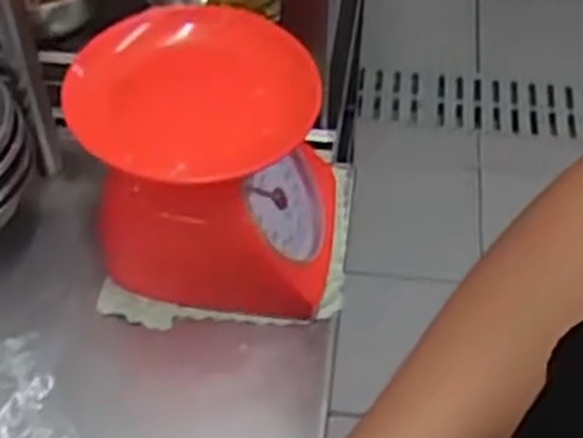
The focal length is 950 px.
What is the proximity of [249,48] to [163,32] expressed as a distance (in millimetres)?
63

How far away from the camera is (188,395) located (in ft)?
2.221

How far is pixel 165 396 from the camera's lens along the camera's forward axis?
67.5cm

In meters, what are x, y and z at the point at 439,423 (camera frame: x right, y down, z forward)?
(0.063, 0.087, 0.406)

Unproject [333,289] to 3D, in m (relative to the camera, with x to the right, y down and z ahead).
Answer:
(0.032, 0.055, 0.737)

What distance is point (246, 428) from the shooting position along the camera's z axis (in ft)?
2.163

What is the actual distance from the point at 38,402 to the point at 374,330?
1199 mm

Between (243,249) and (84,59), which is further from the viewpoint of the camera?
(243,249)

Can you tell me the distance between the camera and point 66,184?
0.826 meters

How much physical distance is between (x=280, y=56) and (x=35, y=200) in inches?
10.88

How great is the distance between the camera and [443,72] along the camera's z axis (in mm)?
2570

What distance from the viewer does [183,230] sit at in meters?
0.697

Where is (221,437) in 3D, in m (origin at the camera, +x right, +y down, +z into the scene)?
(-0.049, 0.151, 0.654)

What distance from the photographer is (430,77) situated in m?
2.566

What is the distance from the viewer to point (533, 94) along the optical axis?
8.240ft

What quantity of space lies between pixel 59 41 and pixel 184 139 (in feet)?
1.144

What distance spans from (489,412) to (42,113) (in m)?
0.531

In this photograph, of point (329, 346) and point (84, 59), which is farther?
point (329, 346)

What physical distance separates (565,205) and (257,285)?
31.5 centimetres

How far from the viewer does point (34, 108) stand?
791mm
